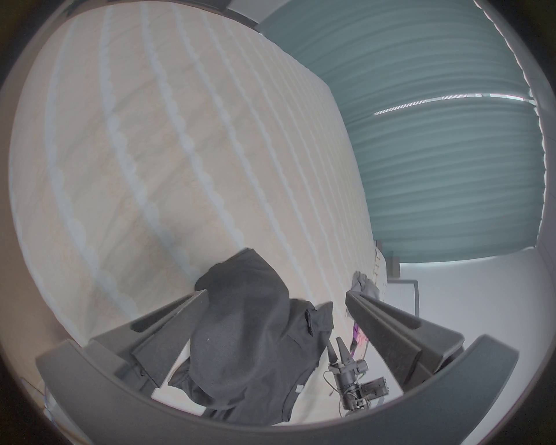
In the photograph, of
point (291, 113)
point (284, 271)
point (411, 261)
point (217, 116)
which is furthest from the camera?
point (411, 261)

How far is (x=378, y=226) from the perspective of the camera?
5.005ft

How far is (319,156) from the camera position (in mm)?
449

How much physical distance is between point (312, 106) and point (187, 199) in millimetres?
607

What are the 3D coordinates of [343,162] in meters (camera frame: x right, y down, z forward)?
(0.336, -0.301, 0.694)

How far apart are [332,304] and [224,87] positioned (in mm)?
598

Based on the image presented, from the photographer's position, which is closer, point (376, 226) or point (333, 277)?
point (333, 277)

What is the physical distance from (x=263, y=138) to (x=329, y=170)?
1.074 ft

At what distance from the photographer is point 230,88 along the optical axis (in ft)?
0.68

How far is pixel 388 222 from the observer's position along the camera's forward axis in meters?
1.43

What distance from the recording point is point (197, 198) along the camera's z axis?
6.54 inches

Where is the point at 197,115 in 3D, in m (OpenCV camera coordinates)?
(-0.110, -0.147, 0.164)

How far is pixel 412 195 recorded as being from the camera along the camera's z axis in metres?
1.15

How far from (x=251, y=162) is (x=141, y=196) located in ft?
0.55

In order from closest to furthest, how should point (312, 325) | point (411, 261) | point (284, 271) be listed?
point (284, 271) → point (312, 325) → point (411, 261)

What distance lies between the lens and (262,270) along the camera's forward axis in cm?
20.2

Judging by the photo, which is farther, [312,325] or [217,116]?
[312,325]

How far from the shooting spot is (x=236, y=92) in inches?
8.55

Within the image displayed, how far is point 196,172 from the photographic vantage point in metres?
0.17

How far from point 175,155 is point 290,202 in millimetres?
217

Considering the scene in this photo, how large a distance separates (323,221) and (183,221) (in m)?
0.35

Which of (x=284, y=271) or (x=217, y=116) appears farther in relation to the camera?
(x=284, y=271)

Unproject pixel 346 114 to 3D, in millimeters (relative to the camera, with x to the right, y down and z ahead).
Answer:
(650, -1020, 1150)
